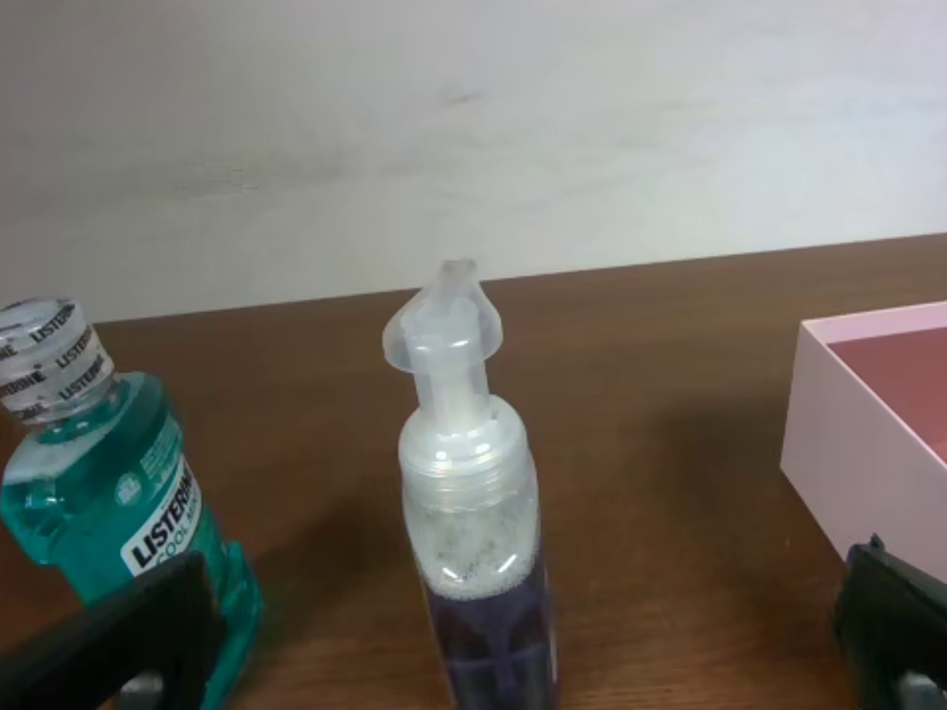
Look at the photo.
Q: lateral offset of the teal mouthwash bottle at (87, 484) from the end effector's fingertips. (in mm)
144 millimetres to the left
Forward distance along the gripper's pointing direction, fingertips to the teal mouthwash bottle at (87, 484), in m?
0.096 metres
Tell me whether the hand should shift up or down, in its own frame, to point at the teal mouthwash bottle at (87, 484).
down
